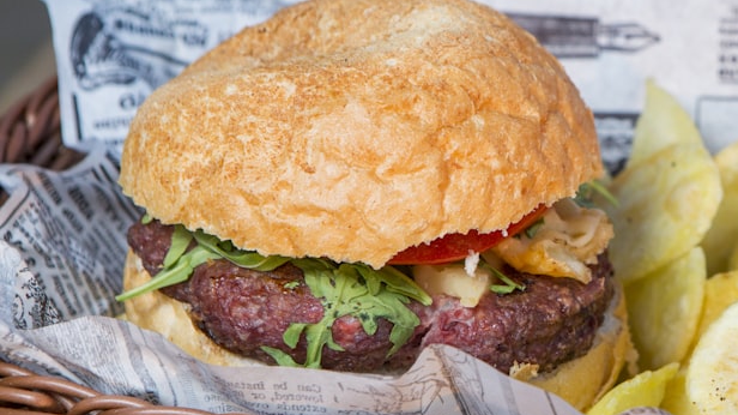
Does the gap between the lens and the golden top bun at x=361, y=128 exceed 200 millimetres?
yep

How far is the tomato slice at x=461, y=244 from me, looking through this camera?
453 millimetres

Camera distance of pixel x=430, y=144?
443 millimetres

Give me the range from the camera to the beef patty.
453 millimetres

